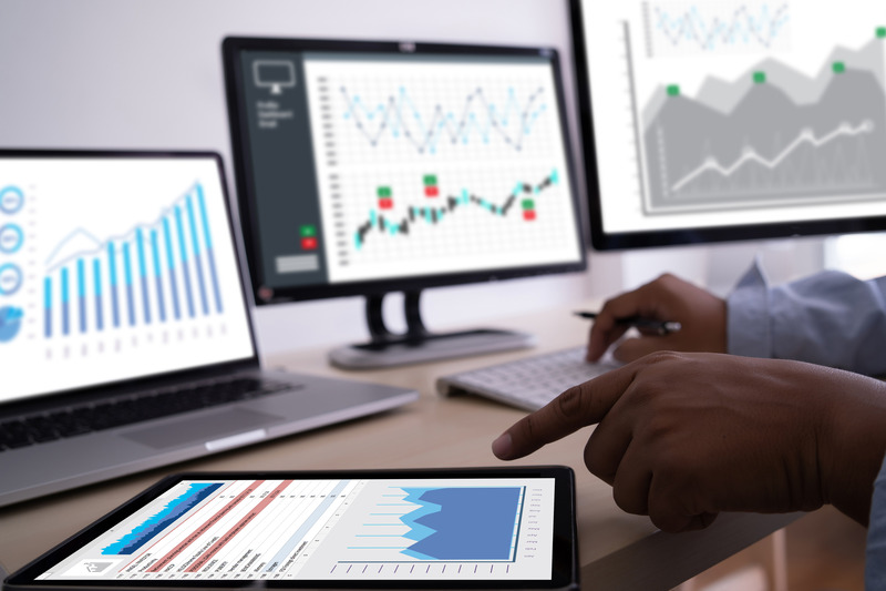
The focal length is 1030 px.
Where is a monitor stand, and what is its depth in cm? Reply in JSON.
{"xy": [420, 339], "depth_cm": 127.5}
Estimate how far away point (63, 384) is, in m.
0.982
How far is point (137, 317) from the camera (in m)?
1.041
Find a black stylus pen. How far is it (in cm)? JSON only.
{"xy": [640, 323], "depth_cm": 106.1}
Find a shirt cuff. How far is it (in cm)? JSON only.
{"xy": [749, 316], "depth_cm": 102.1}
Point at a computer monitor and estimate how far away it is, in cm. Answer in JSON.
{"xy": [399, 177], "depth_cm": 124.5}
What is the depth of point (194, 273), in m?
1.096
